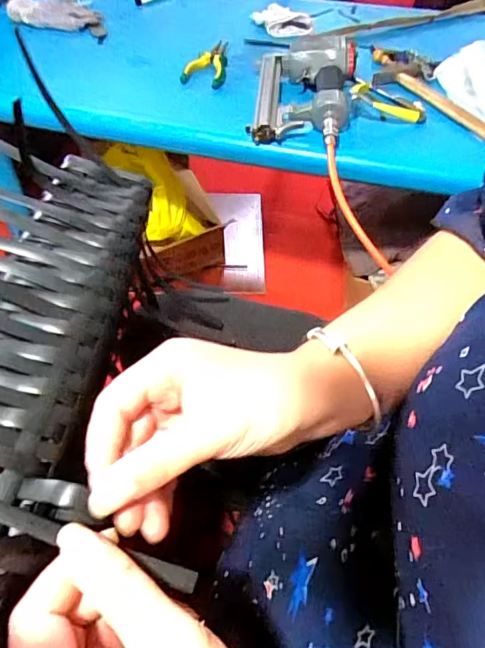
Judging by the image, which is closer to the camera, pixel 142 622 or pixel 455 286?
pixel 142 622

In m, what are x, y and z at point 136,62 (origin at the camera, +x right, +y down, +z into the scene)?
(-0.193, -0.473, 0.842)

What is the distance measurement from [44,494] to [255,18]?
1016mm

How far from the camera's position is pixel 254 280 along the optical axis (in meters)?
1.273

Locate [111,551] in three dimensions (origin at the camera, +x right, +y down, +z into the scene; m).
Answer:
(-0.053, 0.092, 0.196)

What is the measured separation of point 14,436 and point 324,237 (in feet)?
3.848

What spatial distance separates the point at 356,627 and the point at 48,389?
7.97 inches

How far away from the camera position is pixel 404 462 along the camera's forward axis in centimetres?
22.5

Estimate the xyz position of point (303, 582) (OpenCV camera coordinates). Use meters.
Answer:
(0.038, 0.161, 0.297)

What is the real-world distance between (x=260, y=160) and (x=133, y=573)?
60.3cm

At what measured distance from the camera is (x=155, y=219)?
3.334 ft

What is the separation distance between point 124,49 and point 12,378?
828 mm

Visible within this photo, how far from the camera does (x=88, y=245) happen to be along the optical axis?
297 millimetres

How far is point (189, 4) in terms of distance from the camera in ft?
3.225

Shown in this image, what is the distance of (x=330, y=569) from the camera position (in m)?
0.281

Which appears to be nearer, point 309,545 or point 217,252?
point 309,545

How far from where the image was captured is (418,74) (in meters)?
0.805

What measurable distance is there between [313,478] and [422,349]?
135 mm

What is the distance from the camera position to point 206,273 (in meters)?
1.213

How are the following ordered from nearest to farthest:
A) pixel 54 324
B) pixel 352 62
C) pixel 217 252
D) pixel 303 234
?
1. pixel 54 324
2. pixel 352 62
3. pixel 217 252
4. pixel 303 234

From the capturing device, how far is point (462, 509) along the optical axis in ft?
0.586

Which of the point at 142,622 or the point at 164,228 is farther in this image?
the point at 164,228

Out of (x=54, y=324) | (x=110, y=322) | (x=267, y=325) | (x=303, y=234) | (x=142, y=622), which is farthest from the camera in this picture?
(x=303, y=234)
